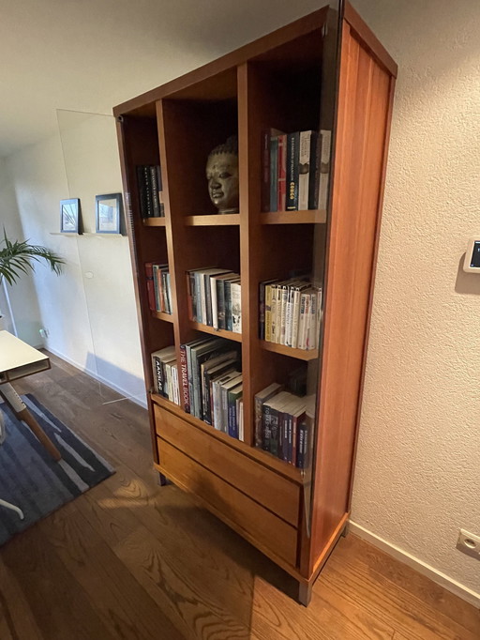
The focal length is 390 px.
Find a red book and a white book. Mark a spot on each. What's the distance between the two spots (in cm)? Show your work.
Red book: pixel (282, 173), depth ≈ 118.5 cm
White book: pixel (304, 169), depth ≈ 114.1 cm
Offset across the image ≈ 5.9 cm
Depth offset = 118.5 − 114.1 = 4.4 cm
Distance = √(offset across the image² + depth offset²) = √(5.9² + 4.4²) = 7.4 cm
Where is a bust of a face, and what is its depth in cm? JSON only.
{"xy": [223, 180], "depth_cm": 137.2}
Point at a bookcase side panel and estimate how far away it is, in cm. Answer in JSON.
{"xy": [347, 278], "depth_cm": 121.5}
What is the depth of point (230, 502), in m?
1.654
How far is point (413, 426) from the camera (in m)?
1.444
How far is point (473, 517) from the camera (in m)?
1.390
